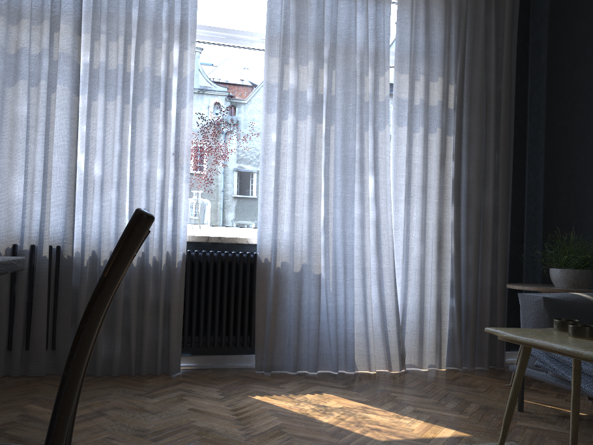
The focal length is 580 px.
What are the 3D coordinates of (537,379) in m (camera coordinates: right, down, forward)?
(1.14, 0.74, 2.72)

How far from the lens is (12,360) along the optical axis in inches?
126

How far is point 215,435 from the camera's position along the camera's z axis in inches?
91.5

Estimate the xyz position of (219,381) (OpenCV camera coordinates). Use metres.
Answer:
(-0.44, 0.91, 3.29)

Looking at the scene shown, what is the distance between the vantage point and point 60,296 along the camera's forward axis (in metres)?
3.27

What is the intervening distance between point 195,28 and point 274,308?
1.79 metres

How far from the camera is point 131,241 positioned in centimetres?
78

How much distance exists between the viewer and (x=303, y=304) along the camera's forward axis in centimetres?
366

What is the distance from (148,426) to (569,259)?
242cm

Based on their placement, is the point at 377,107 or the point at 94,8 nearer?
the point at 94,8

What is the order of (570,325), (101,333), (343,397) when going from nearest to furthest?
(570,325) < (343,397) < (101,333)

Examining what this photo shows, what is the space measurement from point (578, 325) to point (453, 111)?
2.53 m

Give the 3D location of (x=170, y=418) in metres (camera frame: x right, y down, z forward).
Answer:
(-0.56, 0.87, 2.53)

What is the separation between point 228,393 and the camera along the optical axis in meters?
3.01

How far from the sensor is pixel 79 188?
3320 mm

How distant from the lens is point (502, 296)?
4010mm

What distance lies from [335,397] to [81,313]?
150cm

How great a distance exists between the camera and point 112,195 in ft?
11.1

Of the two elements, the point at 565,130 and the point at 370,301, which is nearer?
the point at 370,301

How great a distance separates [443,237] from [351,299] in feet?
2.59

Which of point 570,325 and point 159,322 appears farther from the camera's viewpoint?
point 159,322

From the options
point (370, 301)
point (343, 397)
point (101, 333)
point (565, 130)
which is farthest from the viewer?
point (565, 130)

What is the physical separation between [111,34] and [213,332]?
1.86m
